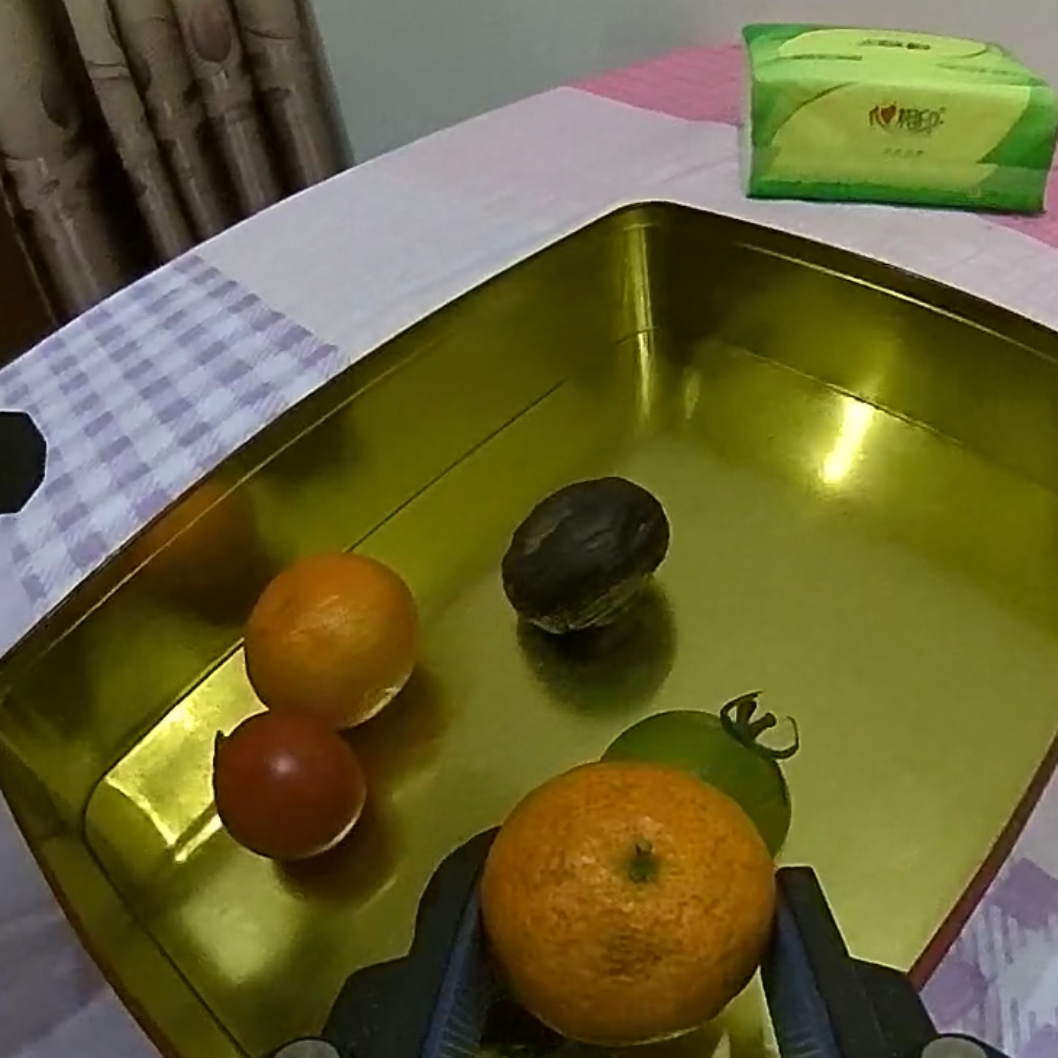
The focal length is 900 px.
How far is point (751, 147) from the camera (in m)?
0.33
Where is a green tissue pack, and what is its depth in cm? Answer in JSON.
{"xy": [896, 113], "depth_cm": 30.2}
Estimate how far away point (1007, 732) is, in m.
0.18
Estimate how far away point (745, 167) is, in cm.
34.6
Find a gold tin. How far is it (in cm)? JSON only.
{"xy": [918, 329], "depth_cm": 21.8}
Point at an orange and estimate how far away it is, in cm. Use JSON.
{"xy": [628, 922], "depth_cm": 10.0}
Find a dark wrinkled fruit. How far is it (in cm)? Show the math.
Pixel: (584, 552)
Edges: (523, 625), (643, 487)
Apparent size = sqrt((643 - 523)^2 + (625 - 487)^2) = 183 px
True size: about 4.0 cm
Distance from the camera = focal length * true size / apparent size = 900 * 4.0 / 183 = 19.7 cm
